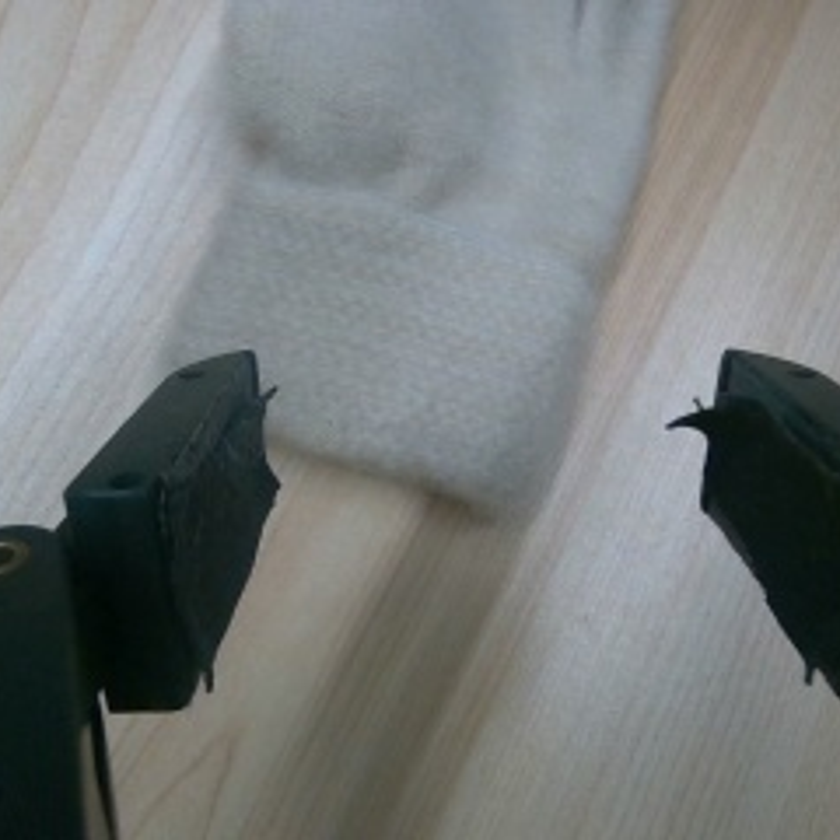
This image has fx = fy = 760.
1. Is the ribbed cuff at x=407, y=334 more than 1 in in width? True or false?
true
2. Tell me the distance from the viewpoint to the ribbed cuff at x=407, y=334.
145 mm
